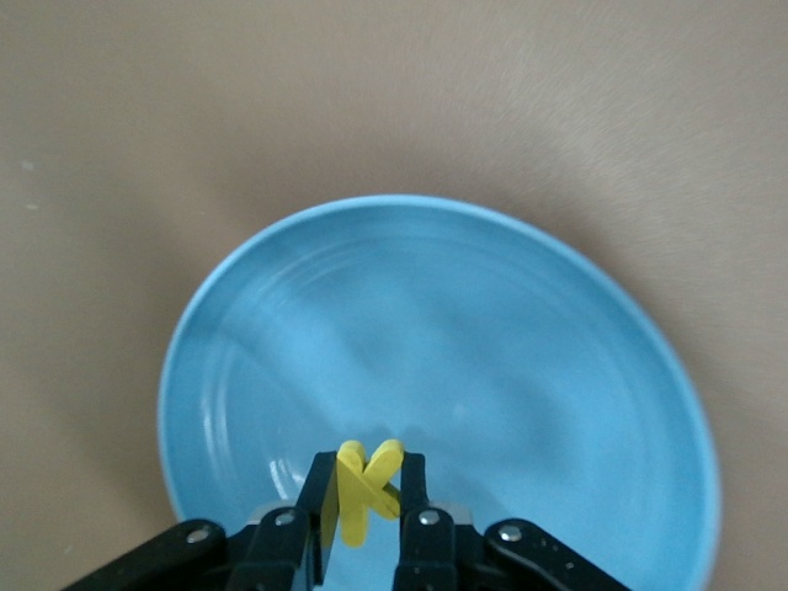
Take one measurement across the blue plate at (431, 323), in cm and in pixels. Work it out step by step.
Real size: about 17.9 cm
Opposite edges: (172, 341), (703, 417)
Size in the image = sqrt((703 - 172)^2 + (417 - 341)^2) = 536 px
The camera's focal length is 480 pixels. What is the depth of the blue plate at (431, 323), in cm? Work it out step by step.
Distance from the camera = focal length * real size / size in the image = 480 * 17.9 / 536 = 16.0 cm
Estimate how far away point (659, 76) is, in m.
0.144
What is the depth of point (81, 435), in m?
0.239
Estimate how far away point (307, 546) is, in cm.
11.2
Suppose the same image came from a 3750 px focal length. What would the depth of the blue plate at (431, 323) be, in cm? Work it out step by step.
Distance from the camera = focal length * real size / size in the image = 3750 * 17.9 / 536 = 125.2 cm
